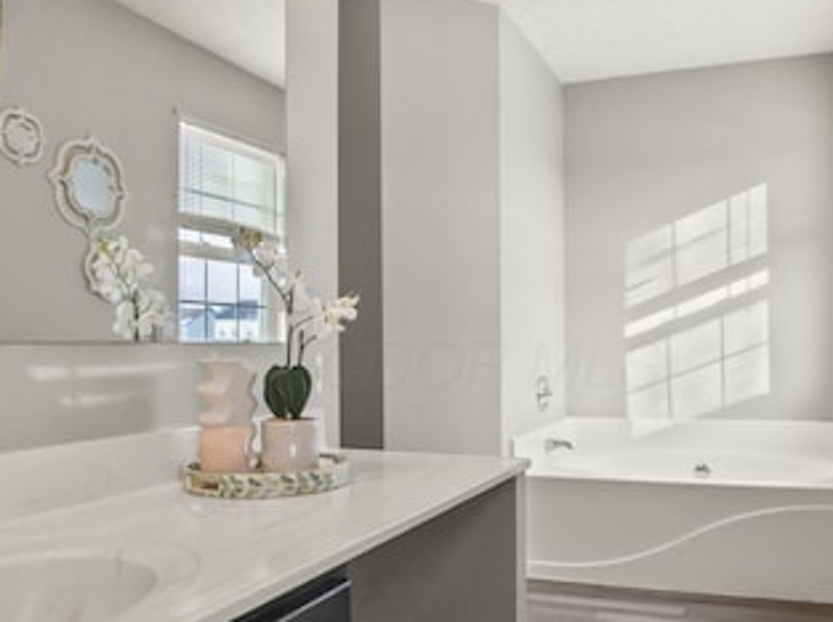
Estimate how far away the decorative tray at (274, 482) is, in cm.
146.5
